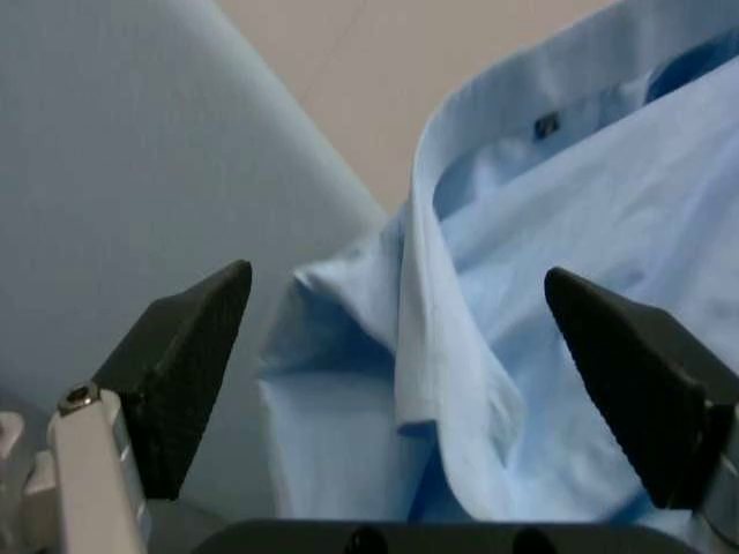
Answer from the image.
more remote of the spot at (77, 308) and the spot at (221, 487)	The spot at (221, 487)
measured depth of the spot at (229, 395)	46 cm
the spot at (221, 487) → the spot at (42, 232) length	30 cm
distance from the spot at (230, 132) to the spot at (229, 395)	23 cm
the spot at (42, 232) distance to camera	37 cm
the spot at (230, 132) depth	40 cm
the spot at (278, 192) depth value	43 cm
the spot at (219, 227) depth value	42 cm
